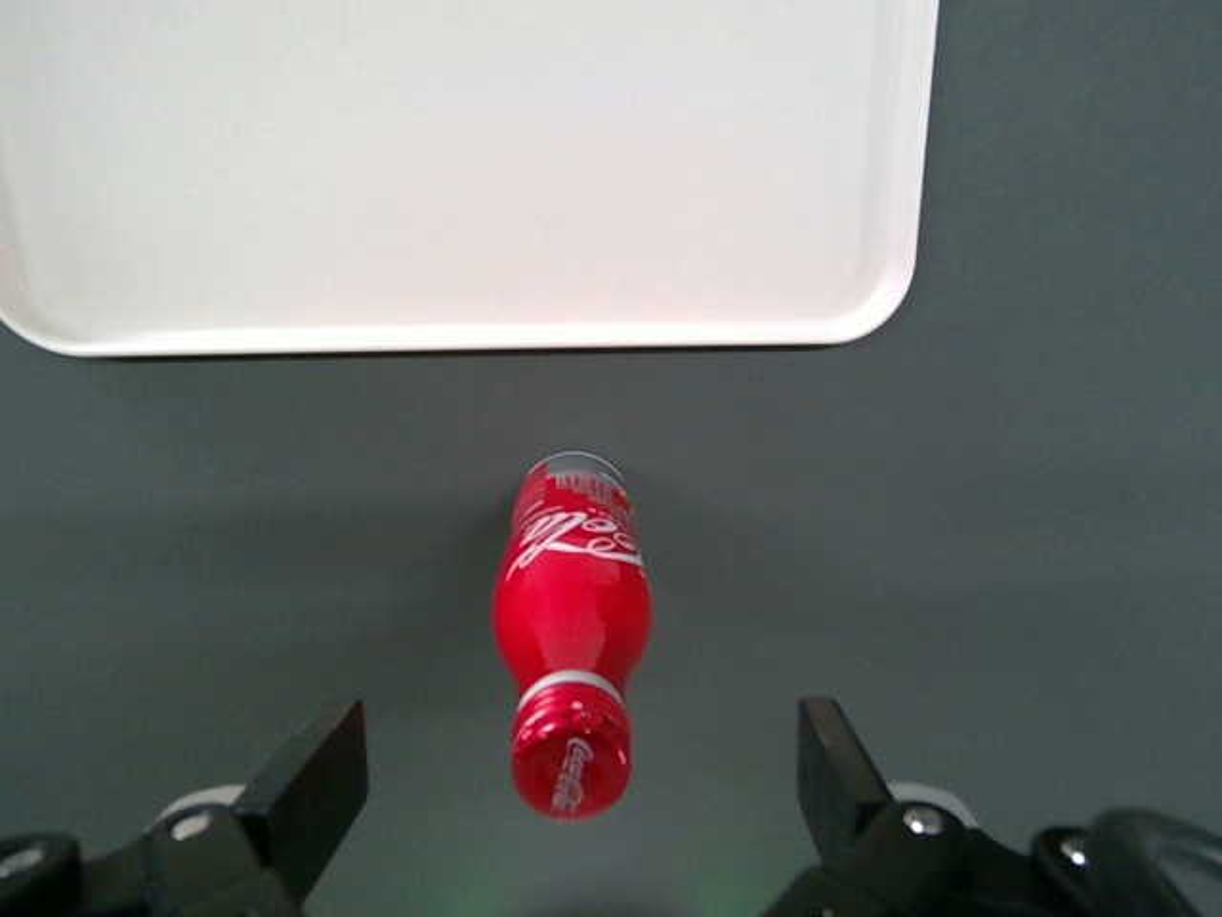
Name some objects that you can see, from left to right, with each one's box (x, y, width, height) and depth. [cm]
white tray: [0, 0, 938, 355]; 29.3 cm
red coca-cola bottle: [493, 453, 158, 367]; 21.8 cm

